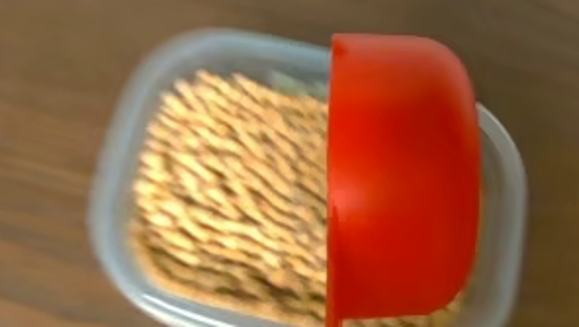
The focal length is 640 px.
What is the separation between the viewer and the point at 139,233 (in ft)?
0.78

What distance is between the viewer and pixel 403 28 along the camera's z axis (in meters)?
0.36

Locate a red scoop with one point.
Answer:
(403, 171)

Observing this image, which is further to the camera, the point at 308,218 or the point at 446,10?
the point at 446,10

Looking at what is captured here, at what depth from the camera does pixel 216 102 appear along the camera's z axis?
0.26 m

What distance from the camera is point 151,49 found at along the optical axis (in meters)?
0.33

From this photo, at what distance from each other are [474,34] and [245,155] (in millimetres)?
173

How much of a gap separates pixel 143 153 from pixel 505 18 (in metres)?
0.23

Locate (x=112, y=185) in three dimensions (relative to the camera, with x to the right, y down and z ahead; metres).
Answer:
(-0.063, 0.008, 0.233)

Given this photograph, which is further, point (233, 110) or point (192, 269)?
point (233, 110)

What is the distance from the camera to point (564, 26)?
37.3 cm

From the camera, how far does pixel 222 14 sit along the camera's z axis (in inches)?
13.62

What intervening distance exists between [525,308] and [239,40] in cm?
19.2

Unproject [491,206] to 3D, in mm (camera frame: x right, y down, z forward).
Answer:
(84, 18, 258)

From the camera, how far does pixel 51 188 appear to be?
0.30 metres

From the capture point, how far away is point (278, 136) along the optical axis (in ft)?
0.89

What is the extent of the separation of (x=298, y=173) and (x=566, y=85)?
186 millimetres

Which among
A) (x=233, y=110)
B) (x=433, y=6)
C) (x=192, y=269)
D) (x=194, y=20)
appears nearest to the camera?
(x=192, y=269)
